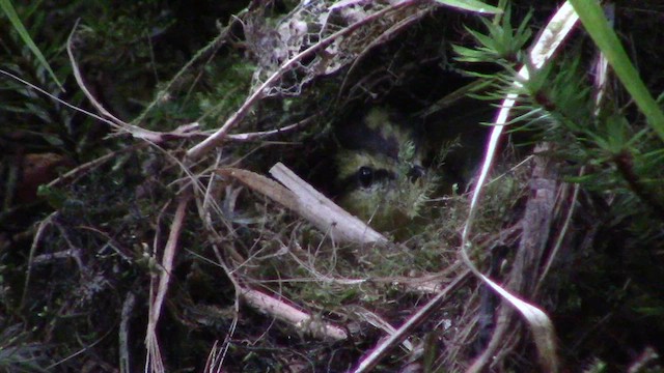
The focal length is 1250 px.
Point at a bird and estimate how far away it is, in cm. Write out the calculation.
Pixel: (381, 168)
Edges: (374, 107), (389, 230)
Size in pixels = sqrt((389 - 374)**2 + (230 - 107)**2) = 124 px
Actual size ~ 3.8 cm
Depth = focal length * actual size / size in pixels = 1250 * 3.8 / 124 = 38.3 cm
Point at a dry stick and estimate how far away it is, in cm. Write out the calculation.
Pixel: (293, 316)
Edges: (241, 293), (344, 339)
Size in pixels = sqrt((344 - 241)**2 + (339 - 293)**2) = 113 px
Actual size ~ 2.8 cm
Depth = focal length * actual size / size in pixels = 1250 * 2.8 / 113 = 31.0 cm
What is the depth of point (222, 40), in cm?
35.7
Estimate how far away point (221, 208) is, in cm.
33.8
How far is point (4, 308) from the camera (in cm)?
30.9
